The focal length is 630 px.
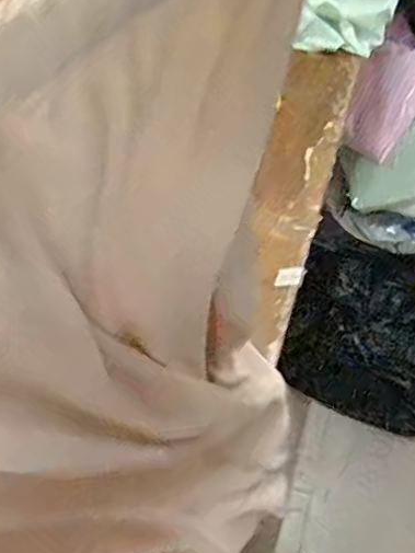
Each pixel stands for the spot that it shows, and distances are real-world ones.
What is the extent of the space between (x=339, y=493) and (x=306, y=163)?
0.840 meters

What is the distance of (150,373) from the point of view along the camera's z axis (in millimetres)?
422

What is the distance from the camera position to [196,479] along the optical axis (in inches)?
22.50

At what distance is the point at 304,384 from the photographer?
1.427m

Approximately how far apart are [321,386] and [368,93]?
2.157 ft

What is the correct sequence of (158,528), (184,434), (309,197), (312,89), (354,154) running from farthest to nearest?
(354,154) → (312,89) → (309,197) → (158,528) → (184,434)

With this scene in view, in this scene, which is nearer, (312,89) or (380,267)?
(312,89)

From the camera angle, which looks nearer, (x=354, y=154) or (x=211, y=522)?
(x=211, y=522)

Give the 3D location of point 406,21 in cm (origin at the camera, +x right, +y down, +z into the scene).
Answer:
(42.5, -54.8, 126.6)

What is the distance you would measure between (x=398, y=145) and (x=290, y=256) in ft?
2.089

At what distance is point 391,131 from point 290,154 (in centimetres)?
50.2

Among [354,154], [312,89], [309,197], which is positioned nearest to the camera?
[309,197]

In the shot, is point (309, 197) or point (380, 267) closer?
point (309, 197)

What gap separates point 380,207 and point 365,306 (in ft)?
0.792

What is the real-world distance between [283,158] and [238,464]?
1.463ft

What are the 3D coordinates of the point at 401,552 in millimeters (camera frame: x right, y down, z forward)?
(424, 592, 1379)

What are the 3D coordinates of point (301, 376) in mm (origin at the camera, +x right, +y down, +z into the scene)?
(216, 219, 1426)

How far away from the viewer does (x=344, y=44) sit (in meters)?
0.964

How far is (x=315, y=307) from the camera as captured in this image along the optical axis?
144.3cm

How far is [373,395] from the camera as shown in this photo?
4.611ft

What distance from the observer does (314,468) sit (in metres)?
1.410

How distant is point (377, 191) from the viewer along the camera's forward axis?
1.336 m

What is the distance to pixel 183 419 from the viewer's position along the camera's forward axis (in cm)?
45.9
